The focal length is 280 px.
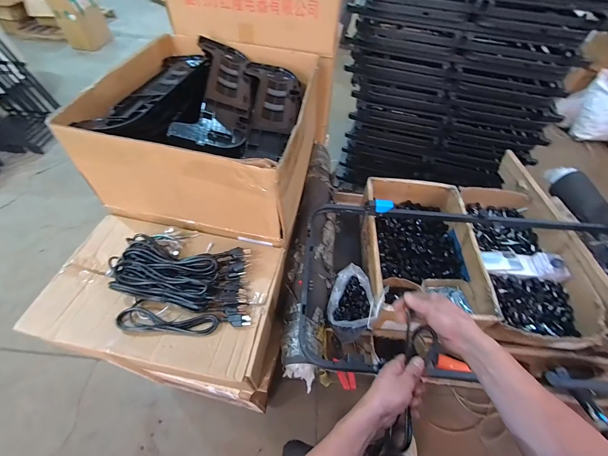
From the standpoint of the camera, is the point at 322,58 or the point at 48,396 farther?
the point at 48,396

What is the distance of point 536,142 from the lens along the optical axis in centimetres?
158.1

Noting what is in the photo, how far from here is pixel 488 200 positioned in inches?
47.92

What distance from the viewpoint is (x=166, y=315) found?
664 millimetres

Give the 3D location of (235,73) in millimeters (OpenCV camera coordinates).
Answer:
(-212, -480, 860)

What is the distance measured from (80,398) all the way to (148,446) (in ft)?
1.30

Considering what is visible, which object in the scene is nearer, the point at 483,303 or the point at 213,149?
the point at 213,149

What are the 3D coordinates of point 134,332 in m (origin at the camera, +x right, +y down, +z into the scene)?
(-0.391, 0.242, 0.637)

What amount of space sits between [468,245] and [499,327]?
27.1cm

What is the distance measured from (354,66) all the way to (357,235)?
1.00m

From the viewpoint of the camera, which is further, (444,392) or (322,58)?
(444,392)

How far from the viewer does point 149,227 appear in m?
0.81

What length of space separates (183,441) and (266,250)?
3.694 feet

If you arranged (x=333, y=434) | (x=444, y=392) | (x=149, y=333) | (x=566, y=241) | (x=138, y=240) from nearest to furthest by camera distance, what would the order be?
(x=333, y=434), (x=149, y=333), (x=138, y=240), (x=566, y=241), (x=444, y=392)

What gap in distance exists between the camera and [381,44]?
4.696ft

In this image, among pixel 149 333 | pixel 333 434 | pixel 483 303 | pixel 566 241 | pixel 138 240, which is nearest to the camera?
pixel 333 434

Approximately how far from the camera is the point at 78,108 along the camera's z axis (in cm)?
66.0

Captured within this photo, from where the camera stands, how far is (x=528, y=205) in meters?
1.13

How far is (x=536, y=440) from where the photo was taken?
385mm

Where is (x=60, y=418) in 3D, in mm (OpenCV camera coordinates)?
(-1092, 853, 1236)

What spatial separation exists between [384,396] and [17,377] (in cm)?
173.5

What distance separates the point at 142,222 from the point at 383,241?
2.665ft

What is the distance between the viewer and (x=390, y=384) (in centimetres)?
48.9
